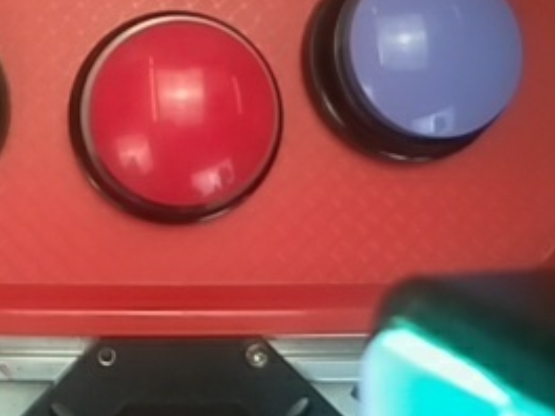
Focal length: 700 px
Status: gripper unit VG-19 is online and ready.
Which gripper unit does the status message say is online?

VG-19

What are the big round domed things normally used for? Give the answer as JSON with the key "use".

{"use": "being pressed to trigger or signal something"}

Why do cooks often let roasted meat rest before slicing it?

Resting helps the meat keep more of its juices when it is cut.

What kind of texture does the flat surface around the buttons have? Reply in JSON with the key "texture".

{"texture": "faint raised crisscross pattern"}

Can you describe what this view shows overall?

A red surface holds large round domed buttons with dark rims, seen from above. Below its edge there is a metal rail and a black plate with screws. A blurry black and glowing teal object fills the lower right corner.

For this image, determine the depth of the red button @ <177, 114>. Reply in plain English.

As far as I can tell, the red button @ <177, 114> is 25.6 centimetres from the camera.

